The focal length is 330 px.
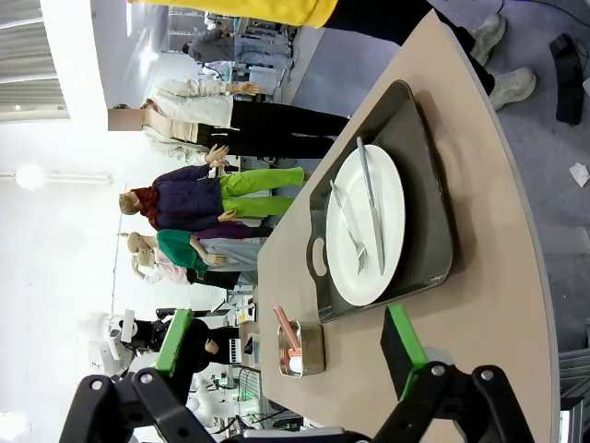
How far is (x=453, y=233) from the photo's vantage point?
1.184ft

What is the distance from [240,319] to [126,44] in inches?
158.48

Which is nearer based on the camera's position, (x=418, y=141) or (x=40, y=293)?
(x=418, y=141)

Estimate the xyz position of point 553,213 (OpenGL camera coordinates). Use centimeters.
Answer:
(87.7, 4.7, -89.9)

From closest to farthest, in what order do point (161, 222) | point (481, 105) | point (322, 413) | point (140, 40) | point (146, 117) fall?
point (481, 105), point (322, 413), point (146, 117), point (161, 222), point (140, 40)

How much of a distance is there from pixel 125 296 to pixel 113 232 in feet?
3.16

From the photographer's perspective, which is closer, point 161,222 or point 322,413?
point 322,413

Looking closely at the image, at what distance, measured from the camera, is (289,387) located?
2.948ft

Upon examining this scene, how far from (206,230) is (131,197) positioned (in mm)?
692

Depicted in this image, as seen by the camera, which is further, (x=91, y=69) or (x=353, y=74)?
(x=91, y=69)

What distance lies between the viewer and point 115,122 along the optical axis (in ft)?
6.74

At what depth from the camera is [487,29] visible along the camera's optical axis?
1.05 metres

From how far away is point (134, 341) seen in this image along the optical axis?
26.74 inches

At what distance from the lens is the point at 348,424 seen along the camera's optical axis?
0.55m

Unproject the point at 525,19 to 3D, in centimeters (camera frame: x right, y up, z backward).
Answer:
(90.6, 81.9, -90.7)

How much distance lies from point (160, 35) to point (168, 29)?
0.27 meters

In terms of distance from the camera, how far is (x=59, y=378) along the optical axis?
137.72 inches

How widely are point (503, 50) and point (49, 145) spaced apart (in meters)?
5.83

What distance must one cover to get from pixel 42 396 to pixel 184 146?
13.762 ft

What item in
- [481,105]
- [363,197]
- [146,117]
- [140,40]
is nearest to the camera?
[481,105]

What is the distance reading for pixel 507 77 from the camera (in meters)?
0.99

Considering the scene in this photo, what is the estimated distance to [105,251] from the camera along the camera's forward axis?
14.012ft

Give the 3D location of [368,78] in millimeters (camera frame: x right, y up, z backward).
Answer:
(491, 1004, -2078)
